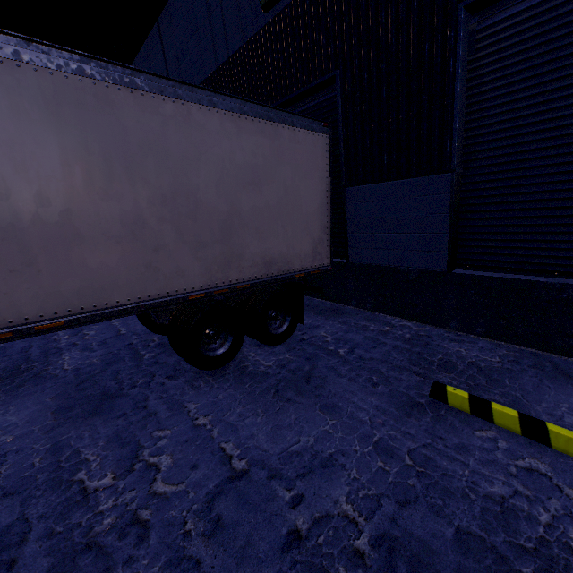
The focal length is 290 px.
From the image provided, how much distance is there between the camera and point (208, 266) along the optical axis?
166 inches

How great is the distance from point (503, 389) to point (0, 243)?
19.4 ft

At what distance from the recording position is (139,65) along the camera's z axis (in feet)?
37.1

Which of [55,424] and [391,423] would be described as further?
[55,424]

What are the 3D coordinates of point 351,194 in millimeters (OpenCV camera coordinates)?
(1265, -1788, 5582)

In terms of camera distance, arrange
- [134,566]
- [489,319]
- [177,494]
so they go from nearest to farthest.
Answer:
[134,566] < [177,494] < [489,319]

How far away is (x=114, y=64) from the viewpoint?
318 centimetres

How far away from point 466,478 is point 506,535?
47 centimetres

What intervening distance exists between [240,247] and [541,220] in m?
4.15

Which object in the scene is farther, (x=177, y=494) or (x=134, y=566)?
(x=177, y=494)

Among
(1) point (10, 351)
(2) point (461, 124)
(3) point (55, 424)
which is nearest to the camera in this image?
(3) point (55, 424)

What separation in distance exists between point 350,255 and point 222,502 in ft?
15.5

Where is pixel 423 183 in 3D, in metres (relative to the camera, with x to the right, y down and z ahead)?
(2.18, -1.62, 4.54)

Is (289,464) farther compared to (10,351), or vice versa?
(10,351)

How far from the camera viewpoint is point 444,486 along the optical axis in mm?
2465

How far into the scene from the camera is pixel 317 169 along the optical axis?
5.37 meters

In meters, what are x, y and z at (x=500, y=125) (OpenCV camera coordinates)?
(2.85, -2.14, 3.81)

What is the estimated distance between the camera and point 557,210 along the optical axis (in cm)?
362

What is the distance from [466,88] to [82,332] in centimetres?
862

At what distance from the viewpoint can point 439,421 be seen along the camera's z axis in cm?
322

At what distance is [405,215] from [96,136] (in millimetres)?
4491

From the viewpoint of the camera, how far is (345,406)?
11.7ft

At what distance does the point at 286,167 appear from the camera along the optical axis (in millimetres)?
4887
